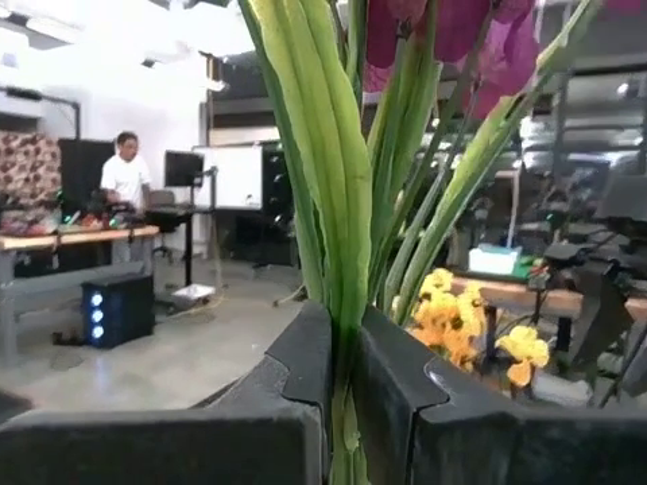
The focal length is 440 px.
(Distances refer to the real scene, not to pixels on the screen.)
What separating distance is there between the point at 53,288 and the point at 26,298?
178 millimetres

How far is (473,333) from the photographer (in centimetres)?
29.4

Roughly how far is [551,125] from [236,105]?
3.479m

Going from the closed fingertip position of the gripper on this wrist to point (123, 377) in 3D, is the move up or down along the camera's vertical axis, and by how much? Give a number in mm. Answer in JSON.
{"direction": "down", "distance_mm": 829}

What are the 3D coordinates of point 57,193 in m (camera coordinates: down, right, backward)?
(-0.402, -2.174, -3.431)

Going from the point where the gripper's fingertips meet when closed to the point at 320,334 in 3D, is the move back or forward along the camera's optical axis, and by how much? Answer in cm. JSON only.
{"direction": "back", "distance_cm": 2.6}

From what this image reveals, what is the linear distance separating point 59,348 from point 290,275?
2.852 meters

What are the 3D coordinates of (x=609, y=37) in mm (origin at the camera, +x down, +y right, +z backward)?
(-1907, 2649, -4183)

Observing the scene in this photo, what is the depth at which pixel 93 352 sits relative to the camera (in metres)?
3.015

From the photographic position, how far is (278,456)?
36mm

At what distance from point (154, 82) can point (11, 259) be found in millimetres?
2994

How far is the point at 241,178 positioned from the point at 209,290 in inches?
56.58

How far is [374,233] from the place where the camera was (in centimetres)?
11.0

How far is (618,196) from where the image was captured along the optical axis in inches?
12.29

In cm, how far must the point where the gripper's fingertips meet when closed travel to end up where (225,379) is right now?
282.4

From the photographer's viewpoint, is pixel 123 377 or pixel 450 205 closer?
pixel 450 205

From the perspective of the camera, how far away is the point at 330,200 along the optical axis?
3.77 inches

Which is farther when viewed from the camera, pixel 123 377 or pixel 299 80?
pixel 123 377

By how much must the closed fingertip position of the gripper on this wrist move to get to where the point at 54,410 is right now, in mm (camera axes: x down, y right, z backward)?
(876, -1439, -2116)

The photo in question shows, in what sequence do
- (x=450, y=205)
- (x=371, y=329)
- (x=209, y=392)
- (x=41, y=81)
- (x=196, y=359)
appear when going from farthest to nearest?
(x=41, y=81), (x=196, y=359), (x=209, y=392), (x=450, y=205), (x=371, y=329)

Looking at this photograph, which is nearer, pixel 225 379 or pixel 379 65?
pixel 379 65

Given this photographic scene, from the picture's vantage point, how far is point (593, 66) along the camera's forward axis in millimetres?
4275

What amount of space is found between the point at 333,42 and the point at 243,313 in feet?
13.411

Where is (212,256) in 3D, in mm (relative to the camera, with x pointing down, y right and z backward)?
(178, -1400, -5411)

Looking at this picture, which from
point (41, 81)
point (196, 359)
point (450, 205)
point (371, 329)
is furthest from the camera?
point (41, 81)

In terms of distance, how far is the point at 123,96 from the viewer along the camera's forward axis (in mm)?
4776

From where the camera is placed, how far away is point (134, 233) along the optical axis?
11.008 feet
